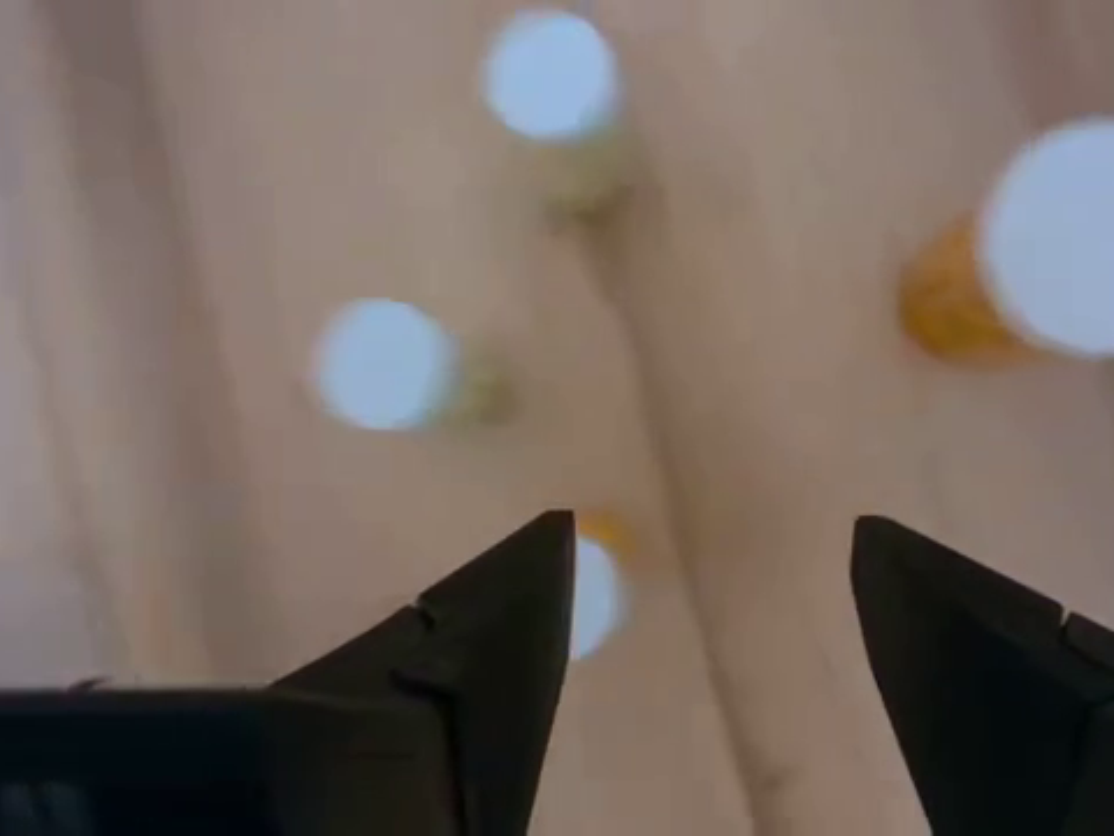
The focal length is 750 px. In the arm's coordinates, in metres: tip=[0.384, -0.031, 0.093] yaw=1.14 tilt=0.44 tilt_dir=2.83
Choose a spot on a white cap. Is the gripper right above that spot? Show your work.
White cap: at (1101, 244)
Going straight down, the gripper lands at: (717, 522)
Error right in the picture: about 0.073 m
Error up in the picture: about 0.056 m
Picture right, in the arm's axes = (cos(yaw), sin(yaw)) = (cos(1.14), sin(1.14)) = (0.418, 0.909)
Picture up, in the arm's axes = (-sin(yaw), cos(yaw)) = (-0.909, 0.418)
Move = error right * picture right + error up * picture up = 0.073 * (0.418, 0.909) + 0.056 * (-0.909, 0.418) = (-0.020, 0.090) m
Goal = tip + move = (0.384, -0.031) + (-0.020, 0.090) = (0.364, 0.059) m
Distance to move = sqrt((-0.020)^2 + 0.090^2) = 0.092 m
Lined up (within 0.02 m)? 0.092 >= 0.02, so no
